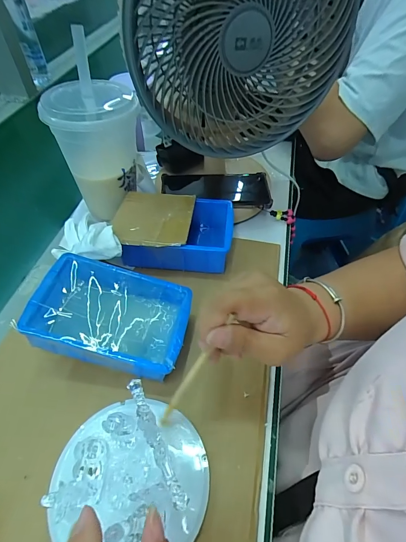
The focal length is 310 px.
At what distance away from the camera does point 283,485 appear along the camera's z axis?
30.9 centimetres

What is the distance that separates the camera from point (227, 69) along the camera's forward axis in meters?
0.310

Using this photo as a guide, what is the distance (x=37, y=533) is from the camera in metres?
0.247

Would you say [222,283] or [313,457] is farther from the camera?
[222,283]

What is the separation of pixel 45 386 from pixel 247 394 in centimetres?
20.6

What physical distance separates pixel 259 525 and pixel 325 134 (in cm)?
48.6

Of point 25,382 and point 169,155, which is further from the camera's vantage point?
point 169,155

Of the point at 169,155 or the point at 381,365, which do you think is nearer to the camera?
the point at 381,365

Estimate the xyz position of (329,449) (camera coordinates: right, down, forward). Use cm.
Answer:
(9.1, 12.7, 22.4)

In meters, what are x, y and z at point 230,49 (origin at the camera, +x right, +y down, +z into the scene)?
(0.026, -0.208, 0.296)

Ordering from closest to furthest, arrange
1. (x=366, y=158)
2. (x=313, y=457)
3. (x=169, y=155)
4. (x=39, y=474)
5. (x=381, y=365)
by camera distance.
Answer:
(x=381, y=365) < (x=39, y=474) < (x=313, y=457) < (x=169, y=155) < (x=366, y=158)

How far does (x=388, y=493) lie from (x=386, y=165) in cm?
74.1

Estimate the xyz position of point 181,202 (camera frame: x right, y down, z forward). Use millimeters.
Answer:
(-29, -91, 422)

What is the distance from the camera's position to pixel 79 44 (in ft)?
1.146

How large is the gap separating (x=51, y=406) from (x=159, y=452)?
12.2 centimetres

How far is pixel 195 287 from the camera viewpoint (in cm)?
40.2

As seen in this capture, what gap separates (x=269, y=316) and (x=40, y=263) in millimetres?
348

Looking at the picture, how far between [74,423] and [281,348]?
0.218 m

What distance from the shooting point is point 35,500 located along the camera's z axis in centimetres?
26.3

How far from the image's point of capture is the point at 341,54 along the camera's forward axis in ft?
1.072

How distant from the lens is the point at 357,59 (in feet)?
1.576

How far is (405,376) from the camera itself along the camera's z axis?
7.63 inches

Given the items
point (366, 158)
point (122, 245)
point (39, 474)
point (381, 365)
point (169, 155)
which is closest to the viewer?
point (381, 365)
